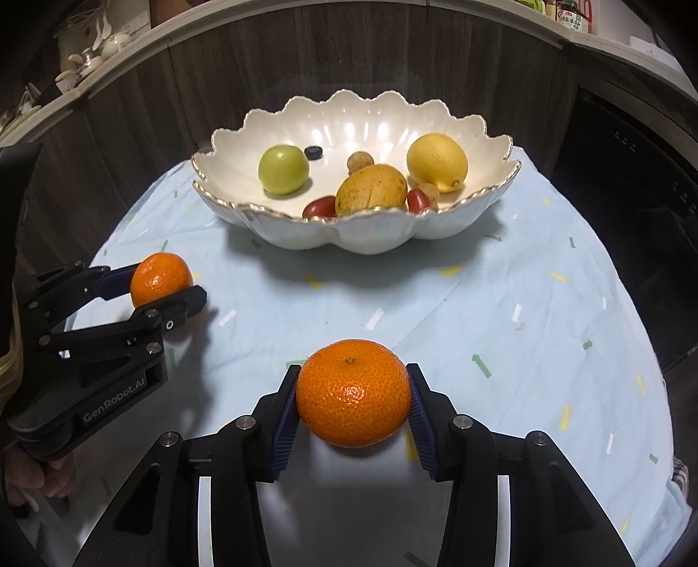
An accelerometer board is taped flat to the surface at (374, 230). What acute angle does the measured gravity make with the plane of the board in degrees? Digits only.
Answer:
22
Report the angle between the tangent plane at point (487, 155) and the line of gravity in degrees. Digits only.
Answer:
33
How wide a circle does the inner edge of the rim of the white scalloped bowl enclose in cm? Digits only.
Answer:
27.4
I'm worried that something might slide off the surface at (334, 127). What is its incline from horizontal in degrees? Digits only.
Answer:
47
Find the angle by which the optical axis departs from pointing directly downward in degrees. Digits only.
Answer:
39
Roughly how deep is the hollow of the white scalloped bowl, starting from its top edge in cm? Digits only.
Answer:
6.0
